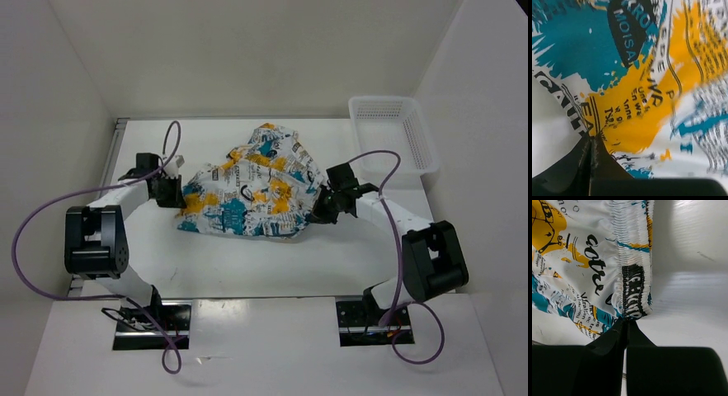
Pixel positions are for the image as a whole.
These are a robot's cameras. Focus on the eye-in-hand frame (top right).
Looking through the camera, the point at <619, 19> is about 15 cm away.
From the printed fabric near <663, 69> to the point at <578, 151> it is 9 cm.
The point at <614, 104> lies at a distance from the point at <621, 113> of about 1 cm.
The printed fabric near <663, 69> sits 17 cm from the camera.
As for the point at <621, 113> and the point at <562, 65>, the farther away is the point at <621, 113>.
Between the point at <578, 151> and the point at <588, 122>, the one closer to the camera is the point at <578, 151>.
